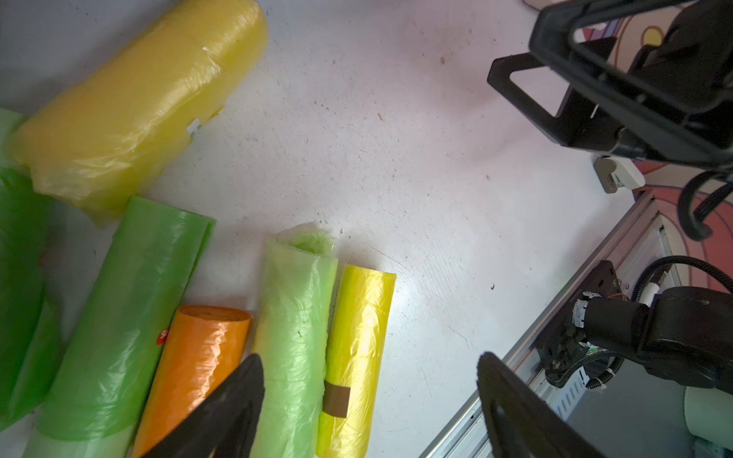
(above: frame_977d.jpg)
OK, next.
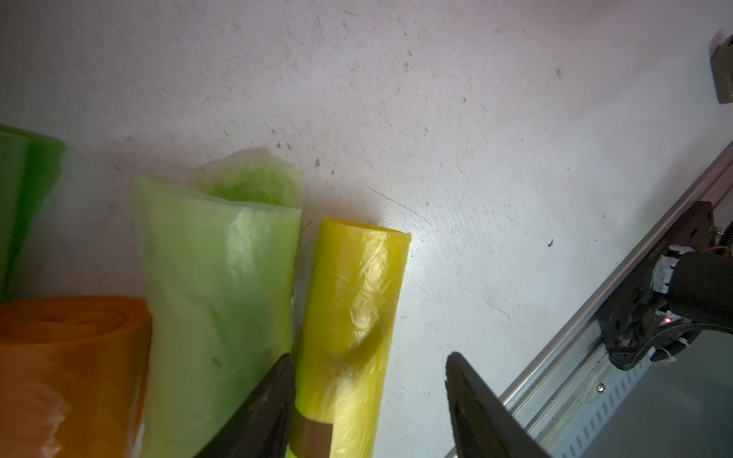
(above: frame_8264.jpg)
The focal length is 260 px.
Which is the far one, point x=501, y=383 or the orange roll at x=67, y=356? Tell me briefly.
I'd go with point x=501, y=383.
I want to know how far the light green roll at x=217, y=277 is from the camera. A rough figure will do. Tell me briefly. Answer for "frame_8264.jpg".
It's 80 millimeters away.
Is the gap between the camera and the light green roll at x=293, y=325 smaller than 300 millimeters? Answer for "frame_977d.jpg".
Yes
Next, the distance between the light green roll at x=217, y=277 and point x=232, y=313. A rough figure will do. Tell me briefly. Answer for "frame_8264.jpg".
Looks like 12 millimeters.
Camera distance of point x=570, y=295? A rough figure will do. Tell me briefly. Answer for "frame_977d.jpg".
360 millimeters, roughly.
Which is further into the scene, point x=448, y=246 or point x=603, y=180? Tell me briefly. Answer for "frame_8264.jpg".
Point x=603, y=180 sits farther back.
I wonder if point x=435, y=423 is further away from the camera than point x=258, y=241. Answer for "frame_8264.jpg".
Yes
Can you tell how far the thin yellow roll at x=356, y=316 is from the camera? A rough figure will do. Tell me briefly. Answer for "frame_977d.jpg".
Around 190 millimeters.
